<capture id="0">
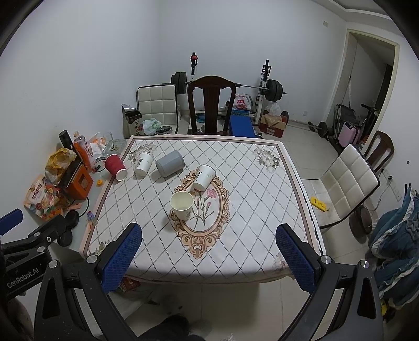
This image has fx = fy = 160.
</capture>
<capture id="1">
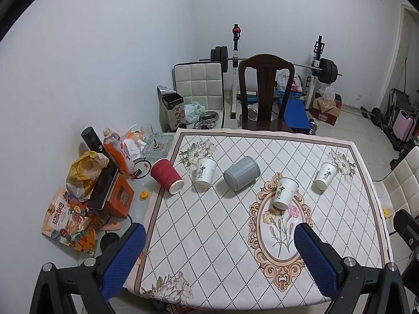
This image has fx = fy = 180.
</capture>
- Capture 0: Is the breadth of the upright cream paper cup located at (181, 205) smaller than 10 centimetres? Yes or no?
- Yes
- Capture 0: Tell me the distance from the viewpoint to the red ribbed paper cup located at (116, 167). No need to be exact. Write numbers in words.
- Sixty-three centimetres
